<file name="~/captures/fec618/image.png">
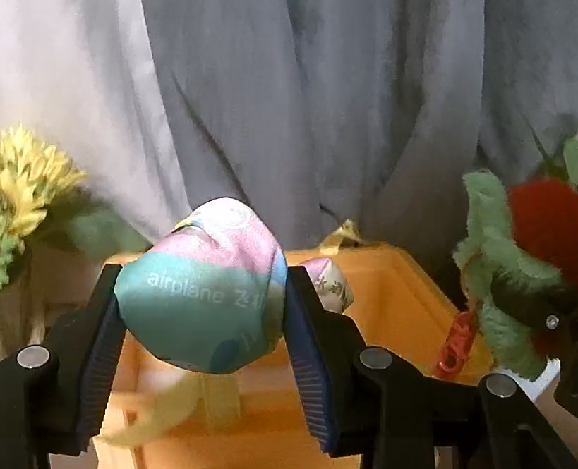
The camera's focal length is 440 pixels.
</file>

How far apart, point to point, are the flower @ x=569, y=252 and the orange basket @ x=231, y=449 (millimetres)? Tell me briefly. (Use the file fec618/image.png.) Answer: roughly 239 millimetres
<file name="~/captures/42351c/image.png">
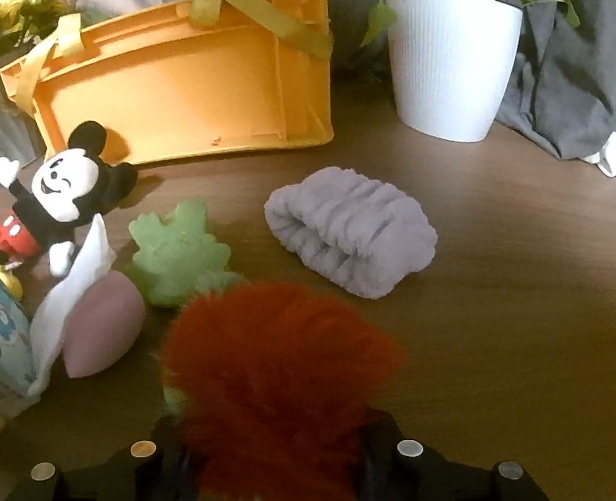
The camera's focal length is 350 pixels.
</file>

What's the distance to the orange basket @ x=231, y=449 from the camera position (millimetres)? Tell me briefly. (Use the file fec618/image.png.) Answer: About 273 millimetres.
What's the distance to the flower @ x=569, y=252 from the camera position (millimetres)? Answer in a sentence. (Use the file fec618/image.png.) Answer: The depth is 132 millimetres.
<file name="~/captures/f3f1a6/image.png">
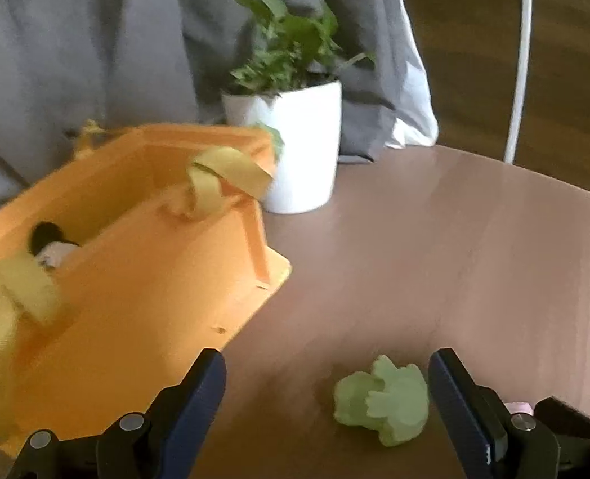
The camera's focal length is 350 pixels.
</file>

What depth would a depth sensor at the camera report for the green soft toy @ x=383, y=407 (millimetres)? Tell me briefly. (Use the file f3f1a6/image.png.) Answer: About 179 millimetres from the camera.
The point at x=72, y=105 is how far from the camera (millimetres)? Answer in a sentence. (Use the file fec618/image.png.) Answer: It's 346 millimetres away.
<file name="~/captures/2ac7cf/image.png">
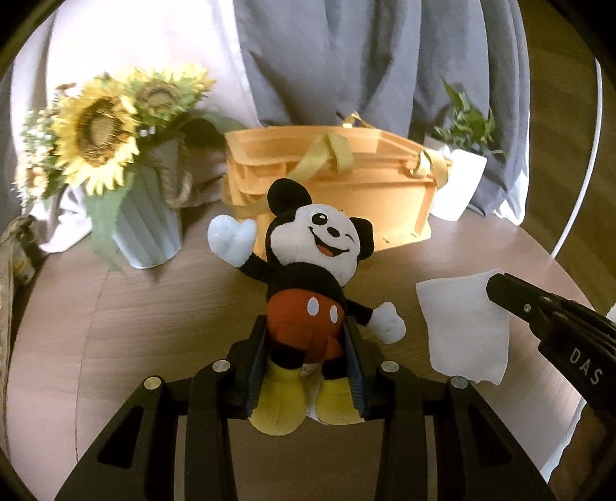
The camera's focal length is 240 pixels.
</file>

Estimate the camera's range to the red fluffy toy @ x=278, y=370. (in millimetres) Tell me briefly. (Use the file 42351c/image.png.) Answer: 84 millimetres or so.
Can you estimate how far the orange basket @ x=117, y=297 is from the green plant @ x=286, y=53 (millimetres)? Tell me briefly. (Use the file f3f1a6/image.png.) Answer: Best guess: 251 millimetres.
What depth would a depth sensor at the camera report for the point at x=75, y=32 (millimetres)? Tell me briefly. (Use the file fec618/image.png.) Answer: About 310 millimetres from the camera.
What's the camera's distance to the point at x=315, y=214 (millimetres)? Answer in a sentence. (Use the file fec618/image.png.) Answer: Its depth is about 457 millimetres.
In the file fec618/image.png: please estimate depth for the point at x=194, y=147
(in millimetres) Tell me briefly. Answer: 464 millimetres, roughly.
